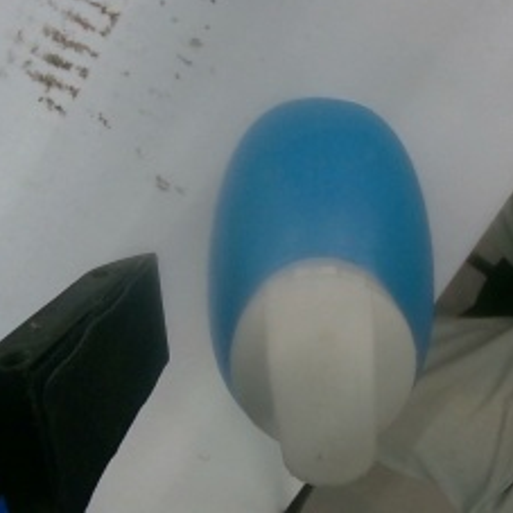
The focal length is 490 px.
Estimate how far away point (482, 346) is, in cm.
44.1
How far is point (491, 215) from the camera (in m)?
0.270
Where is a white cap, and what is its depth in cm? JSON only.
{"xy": [322, 349], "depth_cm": 7.8}
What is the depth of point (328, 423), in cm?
7.8
